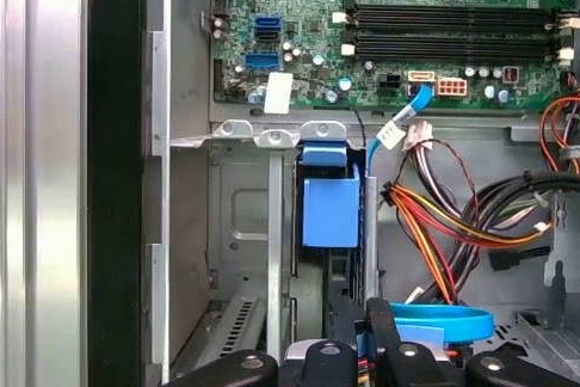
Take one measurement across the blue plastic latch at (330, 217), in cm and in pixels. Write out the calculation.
Actual size ≈ 2.5 cm
Edges: (330, 246), (332, 179)
Size in pixels = sqrt((332 - 330)^2 + (246 - 179)^2) = 67 px
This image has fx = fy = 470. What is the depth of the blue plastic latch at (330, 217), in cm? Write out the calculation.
Depth = focal length * actual size / size in pixels = 470 * 2.5 / 67 = 17.5 cm
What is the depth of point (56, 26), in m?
0.33
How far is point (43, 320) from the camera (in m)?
0.34
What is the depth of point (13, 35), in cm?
33.3
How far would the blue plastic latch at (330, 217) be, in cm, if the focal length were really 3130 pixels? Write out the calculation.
Depth = focal length * actual size / size in pixels = 3130 * 2.5 / 67 = 116.8 cm
